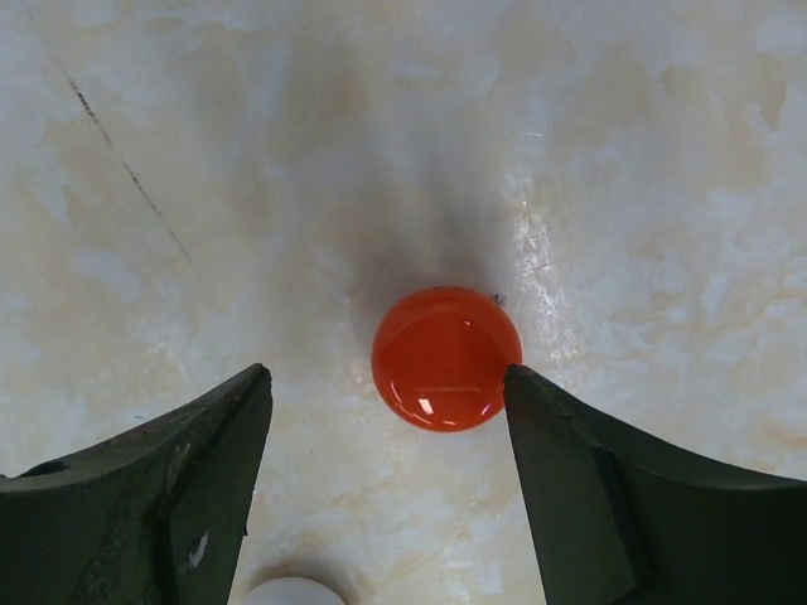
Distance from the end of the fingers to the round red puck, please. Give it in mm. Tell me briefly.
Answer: Around 18 millimetres to the round red puck.
